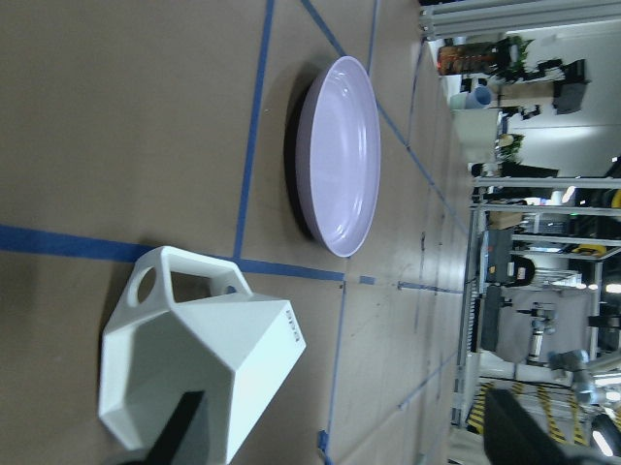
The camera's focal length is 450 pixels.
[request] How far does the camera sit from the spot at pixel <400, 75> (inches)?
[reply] 27.8 inches, roughly.
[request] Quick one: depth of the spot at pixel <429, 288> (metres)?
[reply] It's roughly 1.092 metres from the lens.
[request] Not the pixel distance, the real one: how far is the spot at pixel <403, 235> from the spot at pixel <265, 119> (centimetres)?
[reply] They're about 50.3 centimetres apart.
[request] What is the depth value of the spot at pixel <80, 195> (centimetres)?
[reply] About 20.6 centimetres.
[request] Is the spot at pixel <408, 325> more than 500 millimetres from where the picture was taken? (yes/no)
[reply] yes
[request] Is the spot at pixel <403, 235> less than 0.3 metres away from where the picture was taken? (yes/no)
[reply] no
